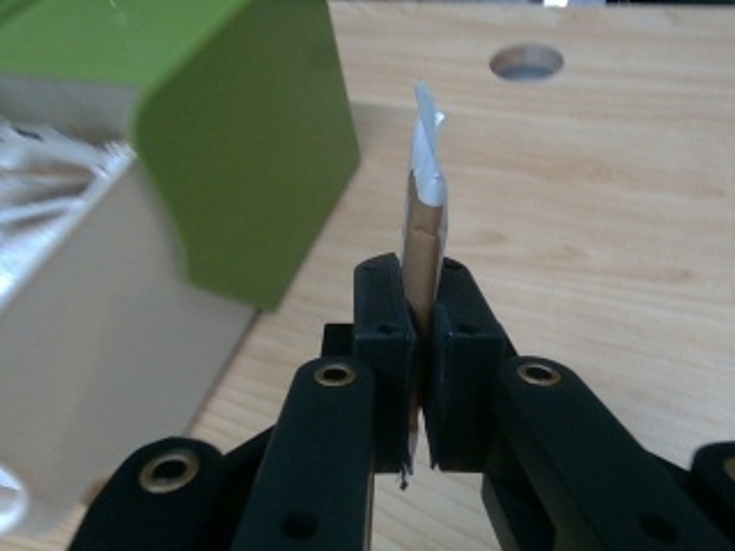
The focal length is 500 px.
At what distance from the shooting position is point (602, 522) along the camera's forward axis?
0.048 m

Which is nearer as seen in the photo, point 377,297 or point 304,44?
point 377,297

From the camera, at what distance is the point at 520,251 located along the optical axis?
0.252 meters

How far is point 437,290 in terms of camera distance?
91mm

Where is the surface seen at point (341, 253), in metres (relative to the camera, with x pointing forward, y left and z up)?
(0.270, 0.014, 0.012)

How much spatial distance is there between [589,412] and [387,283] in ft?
0.140

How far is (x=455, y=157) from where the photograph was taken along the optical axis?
0.303m

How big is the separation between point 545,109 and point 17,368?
0.307 m

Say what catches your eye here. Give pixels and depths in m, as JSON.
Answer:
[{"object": "box", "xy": [21, 334], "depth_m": 0.135}]

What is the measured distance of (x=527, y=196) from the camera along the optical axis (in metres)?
0.274

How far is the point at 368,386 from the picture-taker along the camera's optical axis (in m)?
0.070

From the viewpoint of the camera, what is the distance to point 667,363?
205 mm

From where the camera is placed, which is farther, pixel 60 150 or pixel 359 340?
pixel 60 150

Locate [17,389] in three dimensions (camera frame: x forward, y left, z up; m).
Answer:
(0.138, 0.099, -0.032)

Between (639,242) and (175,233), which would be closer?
(175,233)

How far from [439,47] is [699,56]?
173 mm

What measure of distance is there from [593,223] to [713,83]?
14.1cm

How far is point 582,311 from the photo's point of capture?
0.226 meters
